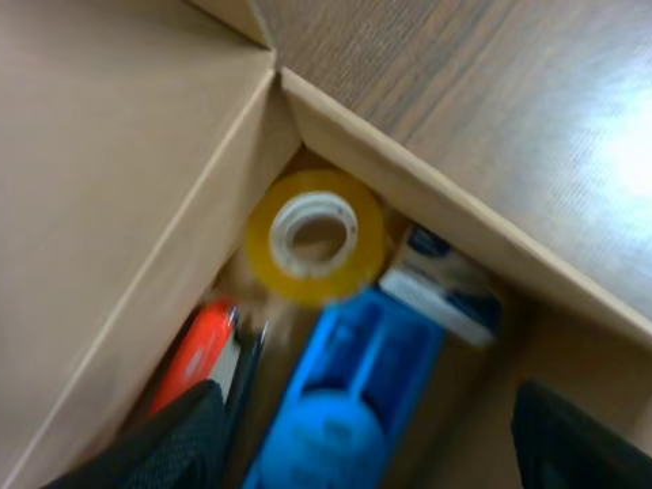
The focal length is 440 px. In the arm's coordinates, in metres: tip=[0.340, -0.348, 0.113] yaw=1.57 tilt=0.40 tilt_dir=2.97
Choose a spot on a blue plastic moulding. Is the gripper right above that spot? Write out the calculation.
Blue plastic moulding: at (363, 372)
Going straight down, the gripper lands at: (354, 310)
Offset right in the image ≈ 0.004 m
Offset up in the image ≈ -0.027 m
Image right, in the arm's axes = (cos(yaw), sin(yaw)) = (cos(1.57), sin(1.57)) = (0.001, 1.000)
Image up, in the arm's axes = (-sin(yaw), cos(yaw)) = (-1.000, 0.001)
Move = offset right · image right + offset up · image up = 0.004 · (0.001, 1.000) + (-0.027) · (-1.000, 0.001) = (0.027, 0.004) m
New position = tip + move = (0.340, -0.348) + (0.027, 0.004) = (0.367, -0.344) m
Length of the move = √(0.027² + 0.004²) = 0.027 m
Lined up (within 0.02 m)? 0.027 ≥ 0.02, so no
